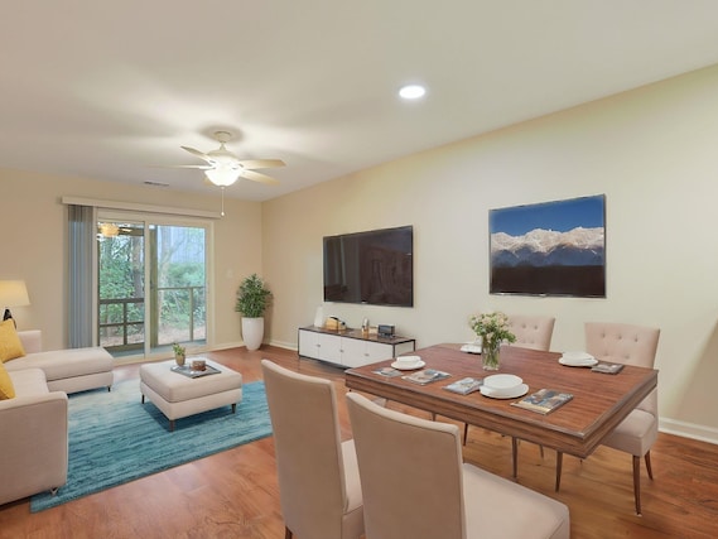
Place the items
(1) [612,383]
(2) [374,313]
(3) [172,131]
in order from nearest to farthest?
(1) [612,383] → (3) [172,131] → (2) [374,313]

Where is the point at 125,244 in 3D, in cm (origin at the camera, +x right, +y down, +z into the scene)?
(-351, -38, 574)

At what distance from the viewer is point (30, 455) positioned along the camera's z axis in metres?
2.17

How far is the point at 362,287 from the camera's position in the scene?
5.16 m

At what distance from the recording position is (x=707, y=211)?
269cm

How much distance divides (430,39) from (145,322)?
18.2 feet

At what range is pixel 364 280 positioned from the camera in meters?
5.13

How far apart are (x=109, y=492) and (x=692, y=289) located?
4119 millimetres

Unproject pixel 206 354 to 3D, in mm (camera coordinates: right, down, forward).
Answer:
(-2497, 1383, 6239)

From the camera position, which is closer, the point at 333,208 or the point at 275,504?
the point at 275,504

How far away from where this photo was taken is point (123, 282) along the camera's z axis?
571cm

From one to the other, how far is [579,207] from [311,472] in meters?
3.04

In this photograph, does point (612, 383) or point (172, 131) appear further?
point (172, 131)

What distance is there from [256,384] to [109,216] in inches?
135

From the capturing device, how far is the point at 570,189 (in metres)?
3.30

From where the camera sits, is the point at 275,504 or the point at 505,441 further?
the point at 505,441

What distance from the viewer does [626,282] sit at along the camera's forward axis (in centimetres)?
303

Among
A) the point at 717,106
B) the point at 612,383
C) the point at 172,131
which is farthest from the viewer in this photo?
the point at 172,131

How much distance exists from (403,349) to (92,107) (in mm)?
3716

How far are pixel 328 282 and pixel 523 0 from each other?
167 inches

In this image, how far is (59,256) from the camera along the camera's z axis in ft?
17.0

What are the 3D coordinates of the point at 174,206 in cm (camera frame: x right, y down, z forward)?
(-296, -101, 614)

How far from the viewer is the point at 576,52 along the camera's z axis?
246 cm
